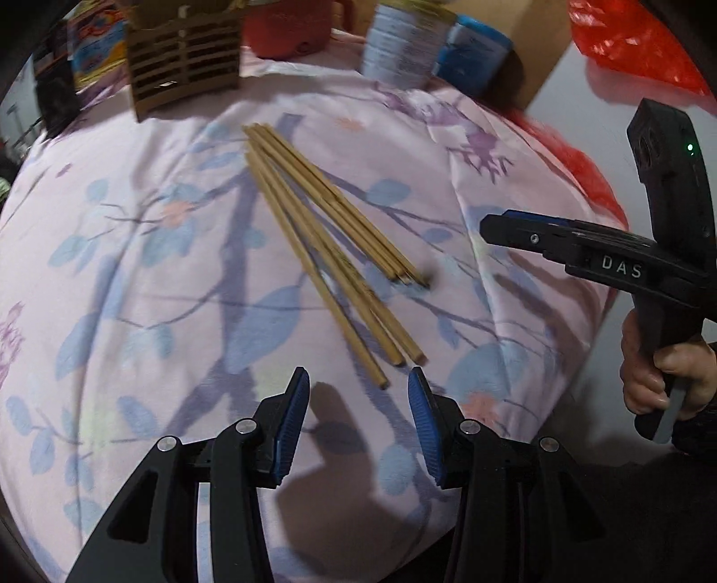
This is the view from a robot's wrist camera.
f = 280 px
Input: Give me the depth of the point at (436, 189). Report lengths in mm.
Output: 229 mm
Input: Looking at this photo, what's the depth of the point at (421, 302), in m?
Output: 0.171 m
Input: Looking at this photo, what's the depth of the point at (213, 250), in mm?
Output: 150 mm
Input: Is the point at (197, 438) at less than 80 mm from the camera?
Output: No
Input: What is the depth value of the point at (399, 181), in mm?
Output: 220 mm
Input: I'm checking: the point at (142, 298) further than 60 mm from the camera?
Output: Yes
